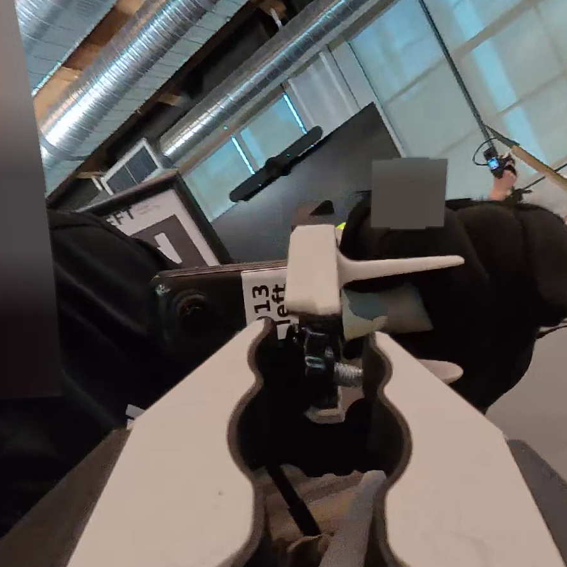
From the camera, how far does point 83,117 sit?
13.146 feet

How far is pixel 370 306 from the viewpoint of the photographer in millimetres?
215

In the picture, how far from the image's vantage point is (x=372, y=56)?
529.8 centimetres

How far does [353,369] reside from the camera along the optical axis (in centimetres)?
13.3
